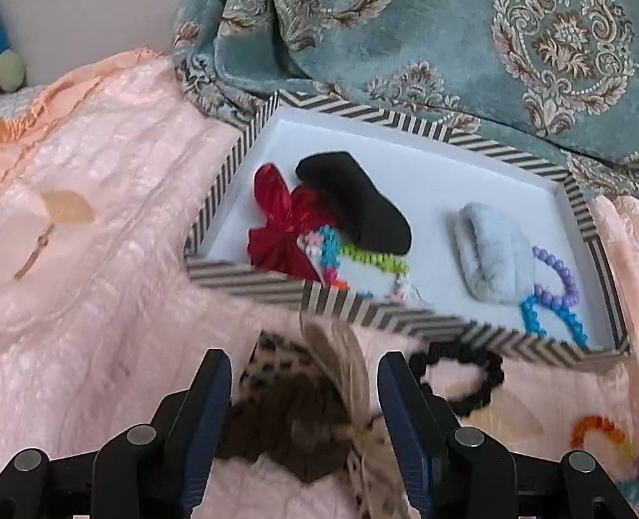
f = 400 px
Query: How do point [595, 147] and point [231, 467] compare, which is closer to the camera?
Result: point [231, 467]
Query: What's the as-the-crow-flies distance from point [638, 241] to point [416, 105]?
Result: about 31.1 cm
Query: From this vantage point, how far off is point [638, 241]?
Result: about 35.4 cm
Query: Give me the range from the camera to point [326, 124].
Result: about 38.9 cm
Query: Point [416, 105]: how much farther than point [503, 330]?
Result: about 19.0 cm
Query: Guess how far point [562, 197] is from the lens.
Result: about 36.9 cm
Query: how far between point [562, 197] and point [231, 467]
Result: about 40.3 cm
